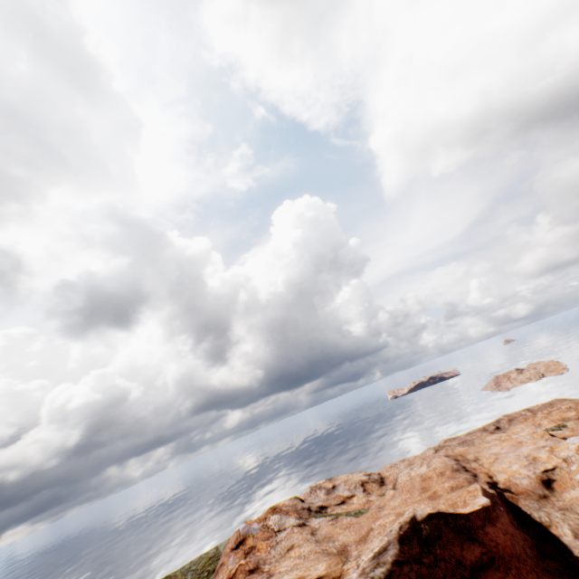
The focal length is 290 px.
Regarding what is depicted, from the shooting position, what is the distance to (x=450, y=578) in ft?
47.5

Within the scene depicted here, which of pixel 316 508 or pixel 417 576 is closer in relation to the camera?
pixel 417 576

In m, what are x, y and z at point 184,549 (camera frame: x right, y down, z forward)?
(-26.74, 65.98, 73.44)

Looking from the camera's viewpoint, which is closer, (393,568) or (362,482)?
(393,568)

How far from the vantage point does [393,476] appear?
131ft

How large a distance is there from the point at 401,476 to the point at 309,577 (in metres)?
30.4

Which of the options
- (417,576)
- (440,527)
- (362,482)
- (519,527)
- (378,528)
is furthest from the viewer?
(362,482)

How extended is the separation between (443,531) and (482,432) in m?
43.3

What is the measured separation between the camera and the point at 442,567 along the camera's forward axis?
14648mm

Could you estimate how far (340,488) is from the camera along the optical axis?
125ft

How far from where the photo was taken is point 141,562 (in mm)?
75812

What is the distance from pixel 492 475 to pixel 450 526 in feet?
70.6

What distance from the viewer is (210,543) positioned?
71062 millimetres

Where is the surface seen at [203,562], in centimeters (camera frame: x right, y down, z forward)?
(-722, 2280, 2420)

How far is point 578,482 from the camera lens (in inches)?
1048

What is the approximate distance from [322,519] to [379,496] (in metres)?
14.1

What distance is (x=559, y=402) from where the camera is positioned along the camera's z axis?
54438 mm

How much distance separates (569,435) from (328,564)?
4298 cm

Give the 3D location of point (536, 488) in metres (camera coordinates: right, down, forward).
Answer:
(24.02, 19.28, 28.11)

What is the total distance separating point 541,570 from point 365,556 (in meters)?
11.3

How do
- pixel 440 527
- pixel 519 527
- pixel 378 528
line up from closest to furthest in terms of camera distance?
1. pixel 440 527
2. pixel 378 528
3. pixel 519 527

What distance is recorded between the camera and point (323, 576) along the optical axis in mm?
14094

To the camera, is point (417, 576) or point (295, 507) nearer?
point (417, 576)
